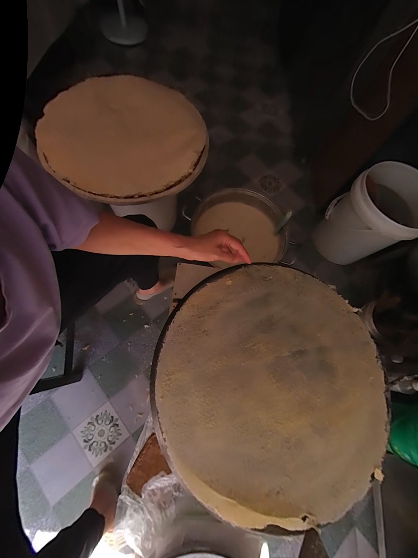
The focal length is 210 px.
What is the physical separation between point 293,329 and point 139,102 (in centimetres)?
82.0

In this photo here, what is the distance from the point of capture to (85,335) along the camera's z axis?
0.822 metres

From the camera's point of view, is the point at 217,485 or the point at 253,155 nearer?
the point at 217,485

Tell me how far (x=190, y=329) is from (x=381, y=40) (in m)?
0.973

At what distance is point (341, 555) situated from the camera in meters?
0.688

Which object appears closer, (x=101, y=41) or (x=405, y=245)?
(x=405, y=245)

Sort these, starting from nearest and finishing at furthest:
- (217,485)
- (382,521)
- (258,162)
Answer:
(217,485), (382,521), (258,162)

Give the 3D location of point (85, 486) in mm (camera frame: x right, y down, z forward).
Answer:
(-400, 671, 688)

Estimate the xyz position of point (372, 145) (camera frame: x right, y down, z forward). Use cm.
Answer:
(78.8, -64.4, 102.4)

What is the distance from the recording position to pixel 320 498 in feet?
1.246

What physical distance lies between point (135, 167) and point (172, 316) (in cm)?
47.6

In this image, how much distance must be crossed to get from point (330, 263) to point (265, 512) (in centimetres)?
96.1

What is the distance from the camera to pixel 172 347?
1.427ft

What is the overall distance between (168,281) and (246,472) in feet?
2.166

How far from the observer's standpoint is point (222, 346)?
440 mm

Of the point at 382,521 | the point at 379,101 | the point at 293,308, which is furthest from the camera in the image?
the point at 379,101

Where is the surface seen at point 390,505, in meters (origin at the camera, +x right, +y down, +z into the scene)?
(0.600, 0.750, 0.705)

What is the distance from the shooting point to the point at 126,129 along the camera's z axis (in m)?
0.671

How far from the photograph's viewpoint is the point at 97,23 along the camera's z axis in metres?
1.221

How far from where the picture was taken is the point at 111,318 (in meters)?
0.857

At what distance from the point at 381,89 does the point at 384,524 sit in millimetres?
1524

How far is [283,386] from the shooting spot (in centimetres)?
42.4
